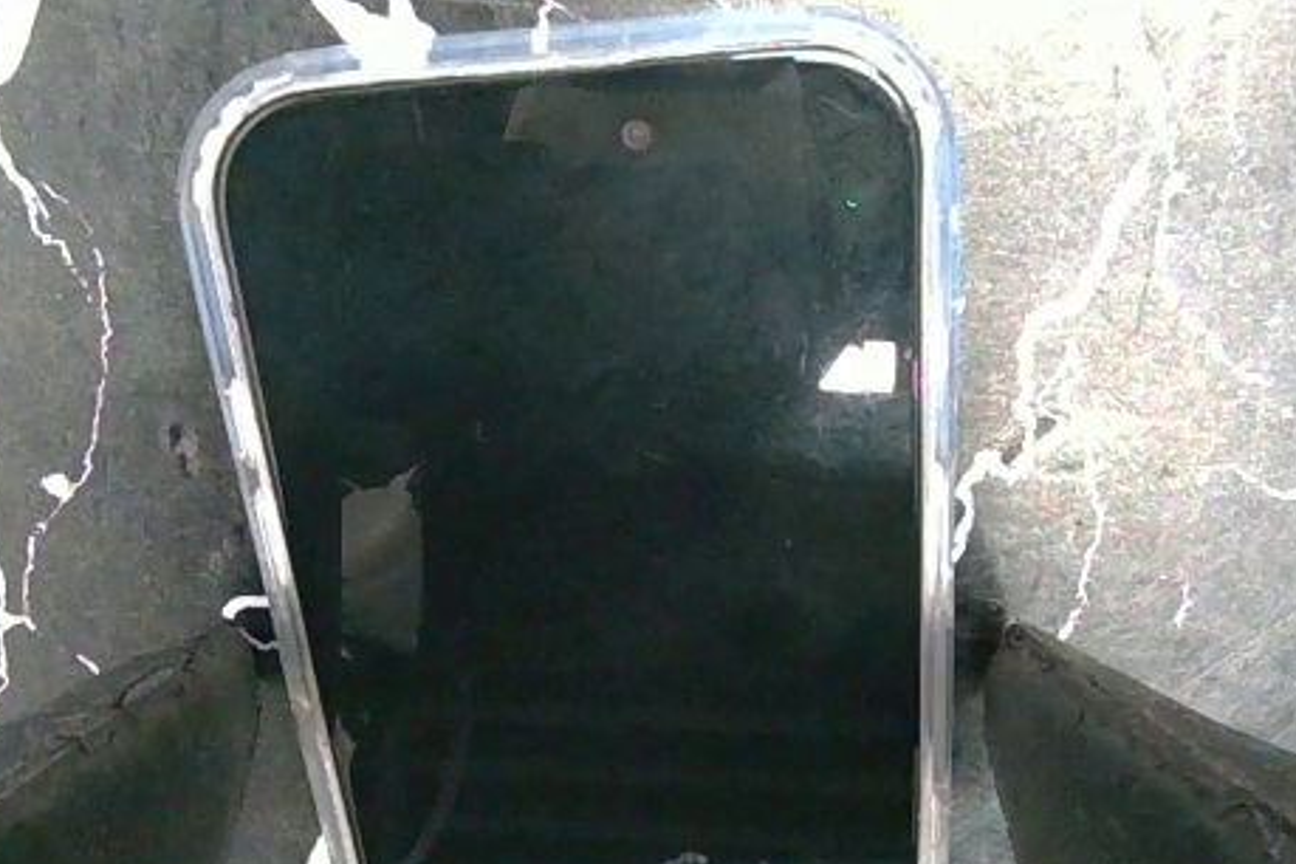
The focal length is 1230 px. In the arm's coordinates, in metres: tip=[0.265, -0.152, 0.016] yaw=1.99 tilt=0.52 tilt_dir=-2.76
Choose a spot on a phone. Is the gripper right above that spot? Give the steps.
Phone: pixel (580, 241)
Spot straight below the gripper: (616, 650)
Error right in the picture ≈ -0.004 m
Error up in the picture ≈ 0.051 m
Picture right, in the arm's axes = (cos(yaw), sin(yaw)) = (cos(1.99), sin(1.99)) = (-0.407, 0.913)
Picture up, in the arm's axes = (-sin(yaw), cos(yaw)) = (-0.913, -0.407)
Move = error right × picture right + error up × picture up = -0.004 × (-0.407, 0.913) + 0.051 × (-0.913, -0.407) = (-0.045, -0.024) m
Target = tip + move = (0.265, -0.152) + (-0.045, -0.024) = (0.220, -0.176) m
Length of the move = √((-0.045)² + (-0.024)²) = 0.051 m
Lined up (within 0.02 m)? 0.051 ≥ 0.02, so no
